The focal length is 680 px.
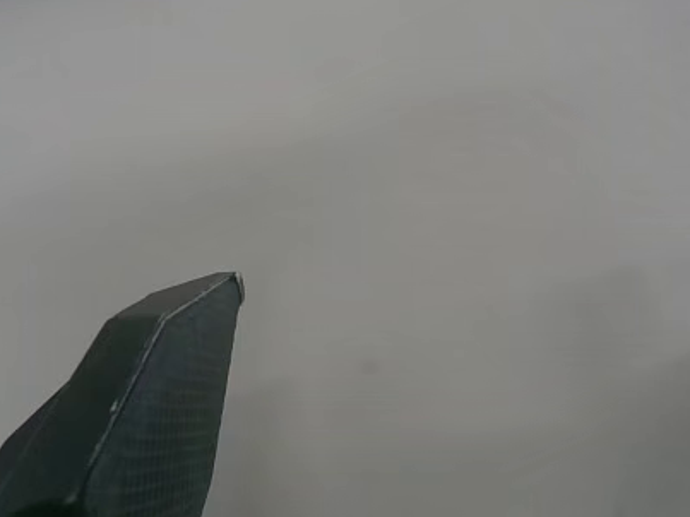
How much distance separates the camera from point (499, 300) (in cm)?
11.8

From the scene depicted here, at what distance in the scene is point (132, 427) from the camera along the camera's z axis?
0.214 feet

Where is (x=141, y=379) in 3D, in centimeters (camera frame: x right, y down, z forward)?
(-2.0, 1.2, 6.8)

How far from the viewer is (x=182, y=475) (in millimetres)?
76

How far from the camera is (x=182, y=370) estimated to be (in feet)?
0.26

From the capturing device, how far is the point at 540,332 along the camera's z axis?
0.11 m

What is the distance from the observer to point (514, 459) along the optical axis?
0.345 feet

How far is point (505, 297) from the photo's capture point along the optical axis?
11.8 centimetres

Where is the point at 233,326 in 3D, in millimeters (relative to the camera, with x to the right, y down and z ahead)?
(-15, 10, 98)

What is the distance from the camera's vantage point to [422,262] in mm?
125

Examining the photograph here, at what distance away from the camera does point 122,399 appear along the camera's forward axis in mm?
65

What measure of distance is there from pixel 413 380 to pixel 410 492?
18 mm

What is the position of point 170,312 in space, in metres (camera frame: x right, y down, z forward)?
(-0.020, 0.006, 0.079)
